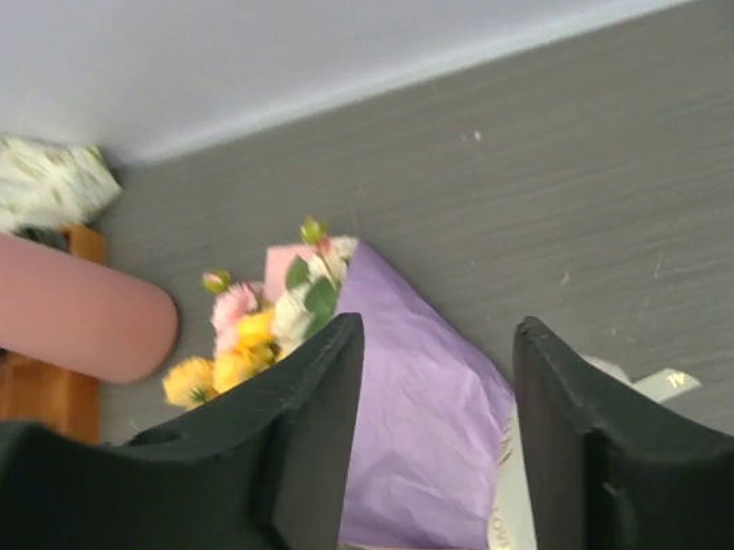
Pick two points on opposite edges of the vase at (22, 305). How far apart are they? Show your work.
Physical size ≈ 10.4 cm
Endpoints: (7, 350), (42, 246)
Size in pixels = √((42 - 7)² + (350 - 246)²) = 110 px
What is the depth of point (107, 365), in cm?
65.1
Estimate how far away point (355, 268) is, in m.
0.589
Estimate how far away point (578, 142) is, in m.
0.665
